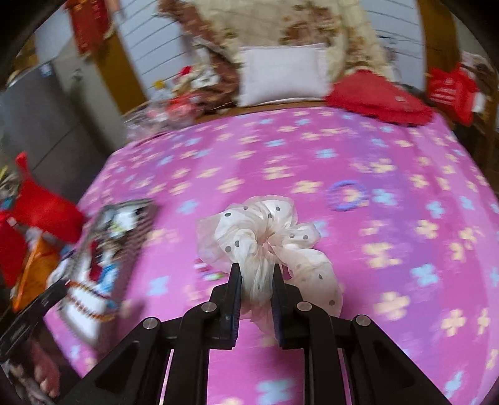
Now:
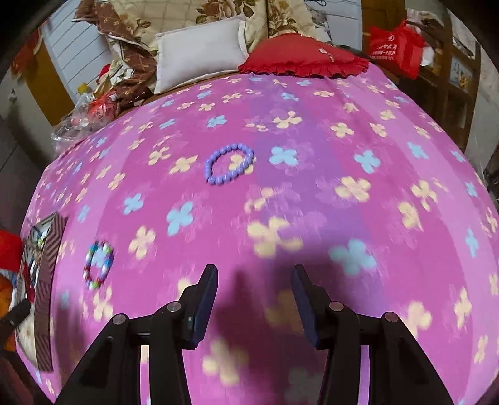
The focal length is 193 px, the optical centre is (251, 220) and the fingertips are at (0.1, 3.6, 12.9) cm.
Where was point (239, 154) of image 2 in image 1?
[354, 189]
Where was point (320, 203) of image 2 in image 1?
[409, 236]
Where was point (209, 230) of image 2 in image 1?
[341, 245]
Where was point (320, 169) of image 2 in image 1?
[407, 212]
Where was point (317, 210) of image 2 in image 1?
[407, 241]
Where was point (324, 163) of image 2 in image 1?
[410, 207]
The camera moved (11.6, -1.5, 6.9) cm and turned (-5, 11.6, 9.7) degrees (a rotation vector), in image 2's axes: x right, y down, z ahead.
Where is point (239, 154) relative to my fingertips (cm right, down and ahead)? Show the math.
In image 1: (354, 189)
Lens distortion: too large to triangulate
Depth by eye ~ 24.8 cm
Right of the camera ~ -1.6 cm
Down from the camera ~ -9.0 cm
Offset = (right, down, depth) - fingertips = (-1.6, -9.0, 24.8) - (0.1, 3.6, 12.9) = (-1.7, -12.6, 11.9) cm
Between the fingers? no
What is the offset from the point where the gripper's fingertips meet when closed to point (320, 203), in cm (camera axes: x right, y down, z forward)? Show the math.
In image 1: (409, 236)
Lens distortion: too large to triangulate
Depth by eye ~ 19.0 cm
Right of the camera ~ 7.1 cm
Down from the camera ~ -1.8 cm
Offset = (right, down, depth) - fingertips = (7.1, -1.8, 19.0) - (0.1, 3.6, 12.9) = (7.0, -5.4, 6.1) cm
Between the fingers? no
